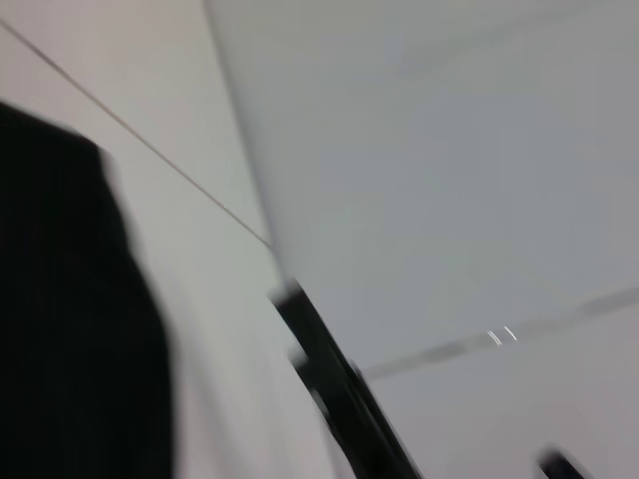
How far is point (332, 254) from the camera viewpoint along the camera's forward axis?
31.48 inches

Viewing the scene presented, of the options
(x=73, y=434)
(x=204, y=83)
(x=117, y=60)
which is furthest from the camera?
(x=204, y=83)

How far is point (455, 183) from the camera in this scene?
0.775 meters

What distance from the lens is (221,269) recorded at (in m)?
0.564

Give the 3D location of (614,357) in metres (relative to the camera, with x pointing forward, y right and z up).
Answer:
(0.703, 0.345, -0.132)

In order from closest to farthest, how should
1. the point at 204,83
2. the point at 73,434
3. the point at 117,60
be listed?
the point at 73,434 → the point at 117,60 → the point at 204,83

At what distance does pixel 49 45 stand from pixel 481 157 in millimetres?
542

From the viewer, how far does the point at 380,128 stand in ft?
2.653

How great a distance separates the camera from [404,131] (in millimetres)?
800

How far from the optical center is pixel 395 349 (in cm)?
76.1

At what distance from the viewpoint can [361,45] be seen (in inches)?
32.60

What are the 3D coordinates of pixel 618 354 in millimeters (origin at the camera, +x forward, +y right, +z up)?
(702, 350, -128)

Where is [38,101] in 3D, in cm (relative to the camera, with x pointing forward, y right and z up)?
(35.0, -15.6, 8.1)

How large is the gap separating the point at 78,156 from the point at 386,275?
19.25 inches

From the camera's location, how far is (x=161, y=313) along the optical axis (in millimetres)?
395

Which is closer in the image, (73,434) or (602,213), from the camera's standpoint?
(73,434)

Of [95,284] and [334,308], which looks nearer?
[95,284]

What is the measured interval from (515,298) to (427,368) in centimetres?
13.6

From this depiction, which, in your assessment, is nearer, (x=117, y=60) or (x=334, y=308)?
(x=117, y=60)

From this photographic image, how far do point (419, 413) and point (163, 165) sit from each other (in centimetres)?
44.1

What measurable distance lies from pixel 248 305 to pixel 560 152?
431 mm

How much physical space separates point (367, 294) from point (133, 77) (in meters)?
0.407

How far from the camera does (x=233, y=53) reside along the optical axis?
34.37 inches
